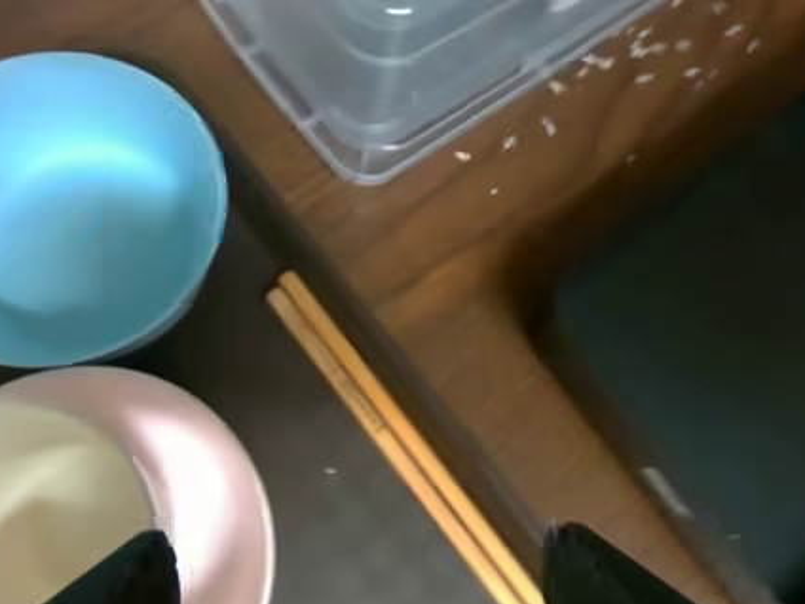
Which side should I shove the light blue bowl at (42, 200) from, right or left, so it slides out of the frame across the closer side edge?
right
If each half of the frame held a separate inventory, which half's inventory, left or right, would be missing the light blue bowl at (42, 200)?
right
